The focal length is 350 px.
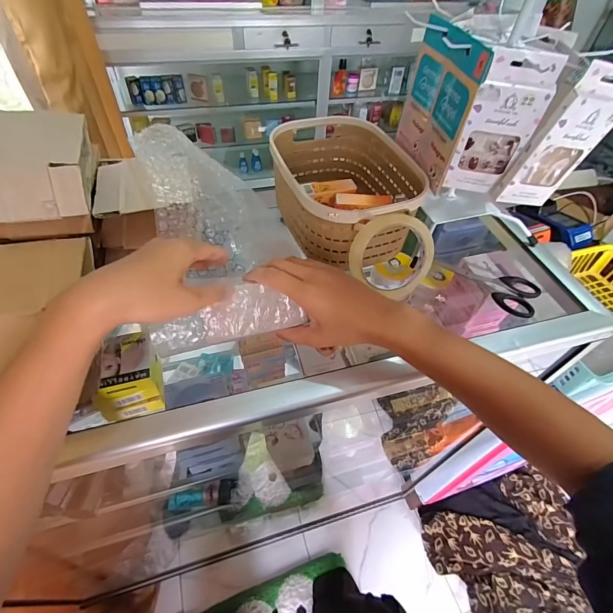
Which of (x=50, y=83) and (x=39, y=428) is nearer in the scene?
(x=39, y=428)

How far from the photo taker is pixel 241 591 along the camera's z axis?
1051 mm

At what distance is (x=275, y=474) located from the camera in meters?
1.21

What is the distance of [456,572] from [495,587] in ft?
0.38

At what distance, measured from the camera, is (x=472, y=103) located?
35.8 centimetres

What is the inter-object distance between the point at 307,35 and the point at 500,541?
199.5 cm

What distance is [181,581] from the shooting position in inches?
40.79

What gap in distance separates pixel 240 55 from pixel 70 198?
1.49 meters

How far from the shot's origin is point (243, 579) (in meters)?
1.07

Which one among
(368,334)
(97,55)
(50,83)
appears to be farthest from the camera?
(97,55)

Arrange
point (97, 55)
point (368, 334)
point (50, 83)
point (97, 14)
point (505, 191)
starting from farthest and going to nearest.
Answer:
point (97, 14)
point (97, 55)
point (50, 83)
point (505, 191)
point (368, 334)

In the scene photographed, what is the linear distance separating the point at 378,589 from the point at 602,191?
1313 millimetres

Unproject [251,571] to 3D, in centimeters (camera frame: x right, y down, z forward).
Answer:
(-17.0, 81.0, 108.3)

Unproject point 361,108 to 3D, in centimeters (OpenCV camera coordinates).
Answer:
(28.3, -101.2, 180.4)

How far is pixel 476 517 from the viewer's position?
1.18m

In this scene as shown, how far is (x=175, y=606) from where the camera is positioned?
1.01m

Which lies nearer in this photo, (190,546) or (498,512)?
(190,546)

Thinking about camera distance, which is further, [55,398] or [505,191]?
[505,191]

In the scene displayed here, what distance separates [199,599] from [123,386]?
91.4 cm

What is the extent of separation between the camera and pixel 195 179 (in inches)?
16.11

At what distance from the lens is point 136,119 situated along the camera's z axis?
165.4cm

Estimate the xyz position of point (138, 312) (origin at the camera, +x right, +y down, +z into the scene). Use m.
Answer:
(-0.119, 0.004, 0.252)

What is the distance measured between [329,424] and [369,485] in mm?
237
